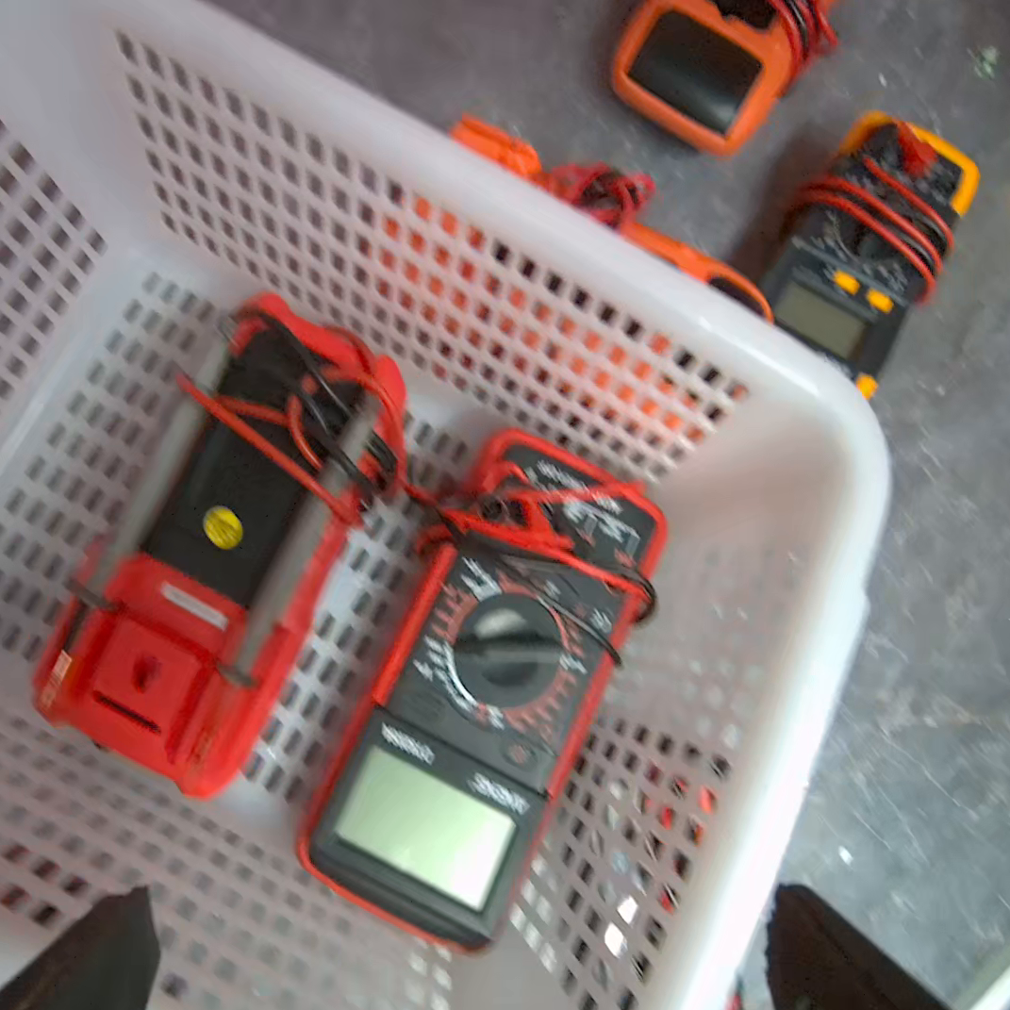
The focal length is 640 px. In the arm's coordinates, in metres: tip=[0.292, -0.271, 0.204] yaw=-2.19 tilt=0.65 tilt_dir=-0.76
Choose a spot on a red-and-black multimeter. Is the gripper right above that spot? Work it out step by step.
Red-and-black multimeter: at (477, 686)
Going straight down, the gripper lands at: (417, 775)
Error right in the picture ≈ 0.024 m
Error up in the picture ≈ 0.032 m
Picture right, in the arm's axes = (cos(yaw), sin(yaw)) = (cos(-2.19), sin(-2.19)) = (-0.580, -0.814)
Picture up, in the arm's axes = (-sin(yaw), cos(yaw)) = (0.814, -0.580)
Move = error right · picture right + error up · picture up = 0.024 · (-0.580, -0.814) + 0.032 · (0.814, -0.580) = (0.012, -0.038) m
Goal = tip + move = (0.292, -0.271) + (0.012, -0.038) = (0.304, -0.309) m
Distance to move = √(0.012² + (-0.038)²) = 0.040 m
Lined up (within 0.02 m)? 0.040 ≥ 0.02, so no
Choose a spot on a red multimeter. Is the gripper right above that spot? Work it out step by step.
Red multimeter: at (224, 550)
Going straight down, the gripper lands at: (417, 775)
Error right in the picture ≈ -0.071 m
Error up in the picture ≈ 0.079 m
Picture right, in the arm's axes = (cos(yaw), sin(yaw)) = (cos(-2.19), sin(-2.19)) = (-0.580, -0.814)
Picture up, in the arm's axes = (-sin(yaw), cos(yaw)) = (0.814, -0.580)
Move = error right · picture right + error up · picture up = -0.071 · (-0.580, -0.814) + 0.079 · (0.814, -0.580) = (0.105, 0.012) m
Goal = tip + move = (0.292, -0.271) + (0.105, 0.012) = (0.397, -0.259) m
Distance to move = √(0.105² + 0.012²) = 0.106 m
Lined up (within 0.02 m)? 0.106 ≥ 0.02, so no
